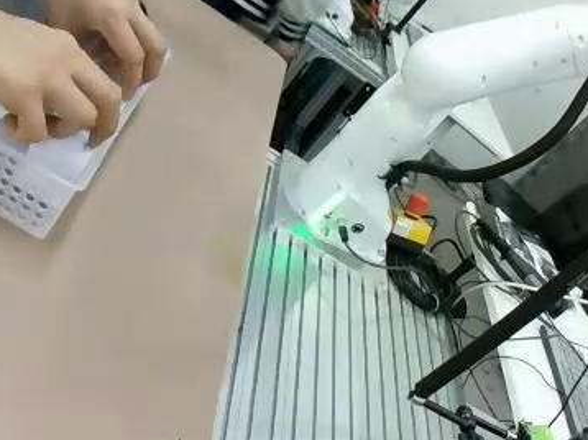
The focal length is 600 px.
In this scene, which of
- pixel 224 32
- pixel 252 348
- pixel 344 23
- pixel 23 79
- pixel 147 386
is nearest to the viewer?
pixel 23 79

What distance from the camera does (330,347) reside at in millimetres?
853

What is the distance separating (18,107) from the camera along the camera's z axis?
1.221ft

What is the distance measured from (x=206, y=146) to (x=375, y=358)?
16.50 inches

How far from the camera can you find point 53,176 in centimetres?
42.6

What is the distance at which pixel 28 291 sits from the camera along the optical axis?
1.487 feet

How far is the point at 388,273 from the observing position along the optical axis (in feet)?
3.583

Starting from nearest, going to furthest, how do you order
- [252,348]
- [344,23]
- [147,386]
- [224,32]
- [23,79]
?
[23,79] < [147,386] < [252,348] < [224,32] < [344,23]

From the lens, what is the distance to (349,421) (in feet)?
2.517

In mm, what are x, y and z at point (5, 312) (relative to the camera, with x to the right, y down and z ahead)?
(-228, 70, 430)

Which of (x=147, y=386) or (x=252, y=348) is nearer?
(x=147, y=386)

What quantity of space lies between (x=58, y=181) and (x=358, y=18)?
82.52 inches

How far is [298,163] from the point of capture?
1.118 metres

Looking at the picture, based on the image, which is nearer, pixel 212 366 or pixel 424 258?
pixel 212 366

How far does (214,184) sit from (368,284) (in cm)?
43.1

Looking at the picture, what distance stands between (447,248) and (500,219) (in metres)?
0.220

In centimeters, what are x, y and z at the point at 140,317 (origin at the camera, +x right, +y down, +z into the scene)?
(-13.5, 8.5, 50.7)

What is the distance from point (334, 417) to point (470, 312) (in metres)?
0.478

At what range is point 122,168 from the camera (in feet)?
2.027

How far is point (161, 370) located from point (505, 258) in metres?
0.940

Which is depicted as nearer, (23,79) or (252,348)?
(23,79)

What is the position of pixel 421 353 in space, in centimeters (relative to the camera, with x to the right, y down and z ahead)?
(21.9, 22.8, 98.9)

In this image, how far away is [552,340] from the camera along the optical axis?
112.6 centimetres
